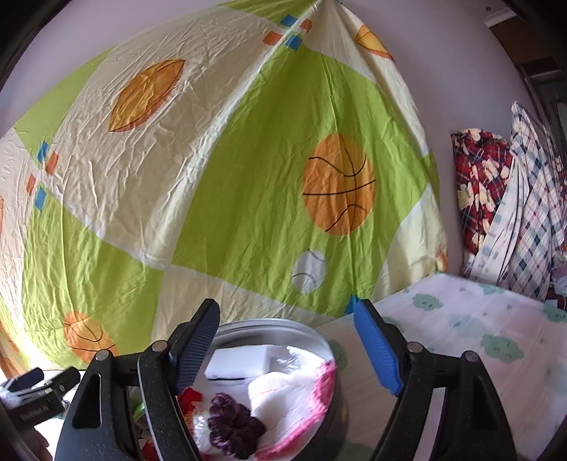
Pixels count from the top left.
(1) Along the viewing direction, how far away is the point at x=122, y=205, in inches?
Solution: Approx. 10.0 in.
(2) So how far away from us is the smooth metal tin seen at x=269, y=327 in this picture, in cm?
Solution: Approx. 30.3 cm.
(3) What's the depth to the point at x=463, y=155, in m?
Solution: Approx. 0.377 m.
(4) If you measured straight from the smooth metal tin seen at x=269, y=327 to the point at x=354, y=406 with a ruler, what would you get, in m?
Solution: Approx. 0.169 m.
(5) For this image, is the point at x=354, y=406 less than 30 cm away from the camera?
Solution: Yes.
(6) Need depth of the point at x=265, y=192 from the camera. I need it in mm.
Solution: Approx. 325 mm.
